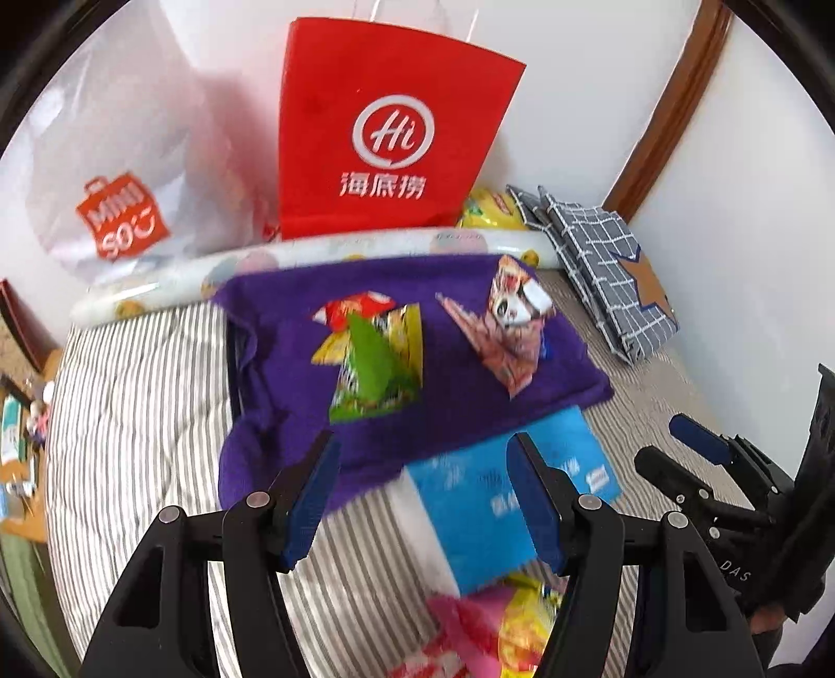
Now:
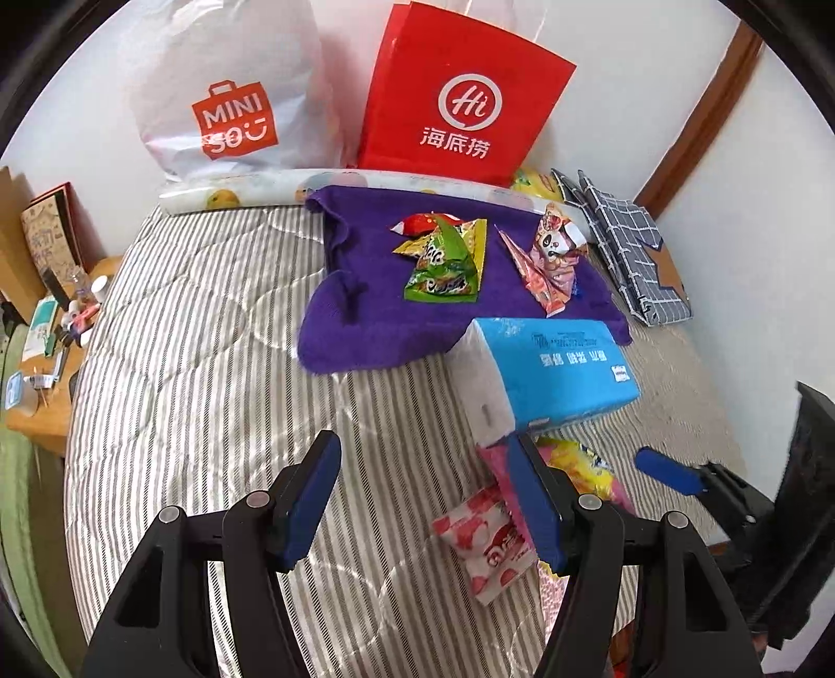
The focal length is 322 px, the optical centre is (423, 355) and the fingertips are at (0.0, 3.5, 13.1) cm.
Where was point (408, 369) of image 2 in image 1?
[344, 511]
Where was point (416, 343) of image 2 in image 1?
[349, 484]
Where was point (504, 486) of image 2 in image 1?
[455, 637]
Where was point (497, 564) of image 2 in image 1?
out of view
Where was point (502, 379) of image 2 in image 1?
[443, 550]
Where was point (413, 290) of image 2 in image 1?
[339, 411]
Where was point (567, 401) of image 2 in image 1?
[526, 548]
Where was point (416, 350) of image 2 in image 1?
[351, 490]
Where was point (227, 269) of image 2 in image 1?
[144, 402]
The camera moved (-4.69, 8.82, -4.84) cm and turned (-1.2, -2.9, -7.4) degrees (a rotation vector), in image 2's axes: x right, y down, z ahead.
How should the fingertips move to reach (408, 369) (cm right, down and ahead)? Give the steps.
Same point in image 1: (344, 511)
Lens distortion: too large to triangulate
Depth by eye ≈ 25.7 cm
Right of the camera = (x - centre x) · depth / focal length = (408 - 423) · 25.7 / 322 = -1.2 cm
Down from the camera = (y - centre y) · depth / focal length = (369 - 355) · 25.7 / 322 = 1.1 cm
From the fingertips = (right, down, depth) - fingertips = (-1.2, 1.1, 25.7) - (0.0, 3.5, 13.1) = (-1.2, -2.4, 12.6) cm
Between the fingers? no
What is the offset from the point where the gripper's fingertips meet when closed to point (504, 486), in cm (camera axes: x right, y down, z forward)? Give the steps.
Same point in image 1: (455, 637)
Lens distortion: too large to triangulate
Depth by eye ≈ 19.4 cm
Right of the camera ≈ 5.3 cm
Down from the camera ≈ 8.6 cm
From the fingertips = (right, down, depth) - fingertips = (5.3, 8.6, 19.4) - (0.0, 3.5, 13.1) = (5.3, 5.1, 6.3) cm
Between the fingers? no
